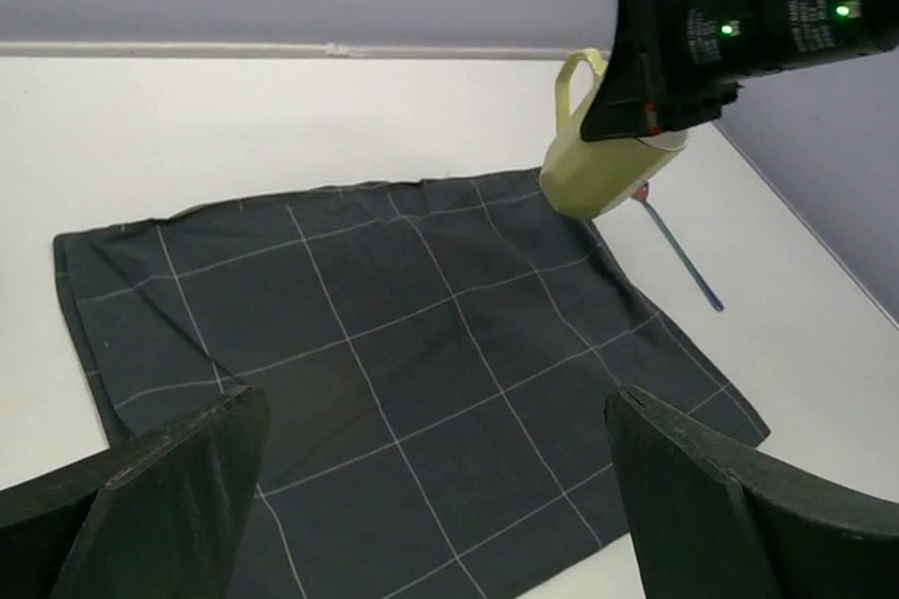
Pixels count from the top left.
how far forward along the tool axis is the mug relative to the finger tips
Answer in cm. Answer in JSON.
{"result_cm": 29.7}
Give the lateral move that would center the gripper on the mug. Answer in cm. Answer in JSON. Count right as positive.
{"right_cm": 10.3}
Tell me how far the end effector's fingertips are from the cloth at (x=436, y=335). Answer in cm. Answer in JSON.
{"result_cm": 33.9}
